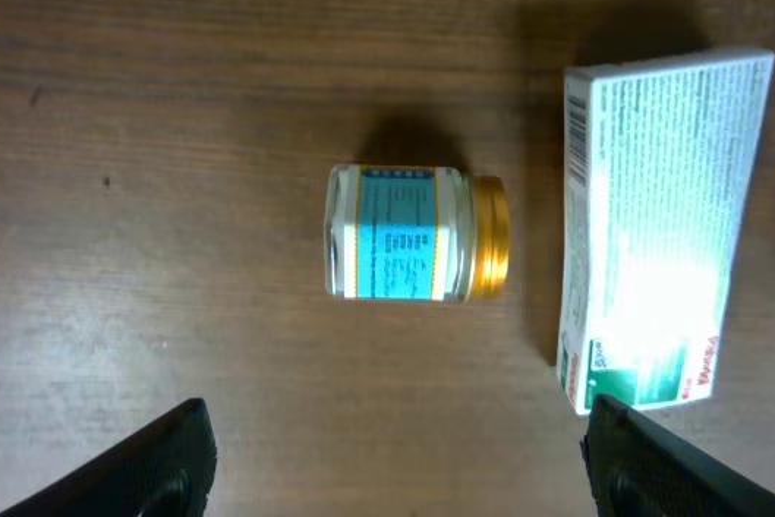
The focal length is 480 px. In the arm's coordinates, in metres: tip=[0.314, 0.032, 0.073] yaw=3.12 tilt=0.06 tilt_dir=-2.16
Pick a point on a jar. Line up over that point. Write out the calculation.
Jar: pixel (418, 223)
Spot straight below the gripper: (396, 308)
Gap right in the image ≈ 0.005 m
Gap up in the image ≈ 0.026 m
Image right, in the arm's axes = (cos(yaw), sin(yaw)) = (cos(3.12), sin(3.12)) = (-1.000, 0.022)
Image up, in the arm's axes = (-sin(yaw), cos(yaw)) = (-0.022, -1.000)
Move = gap right × image right + gap up × image up = 0.005 × (-1.000, 0.022) + 0.026 × (-0.022, -1.000) = (-0.006, -0.026) m
Target = tip + move = (0.314, 0.032) + (-0.006, -0.026) = (0.308, 0.006) m
Length of the move = √((-0.006)² + (-0.026)²) = 0.027 m
Lined up before the move (within 0.02 m)? 0.027 ≥ 0.02, so no
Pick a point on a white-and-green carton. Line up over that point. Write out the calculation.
White-and-green carton: pixel (664, 114)
Spot straight below the gripper: (396, 308)
Gap right in the image ≈ 0.074 m
Gap up in the image ≈ 0.054 m
Image right, in the arm's axes = (cos(yaw), sin(yaw)) = (cos(3.12), sin(3.12)) = (-1.000, 0.022)
Image up, in the arm's axes = (-sin(yaw), cos(yaw)) = (-0.022, -1.000)
Move = gap right × image right + gap up × image up = 0.074 × (-1.000, 0.022) + 0.054 × (-0.022, -1.000) = (-0.075, -0.052) m
Target = tip + move = (0.314, 0.032) + (-0.075, -0.052) = (0.239, -0.020) m
Length of the move = √((-0.075)² + (-0.052)²) = 0.091 m
Lined up before the move (within 0.02 m)? 0.091 ≥ 0.02, so no
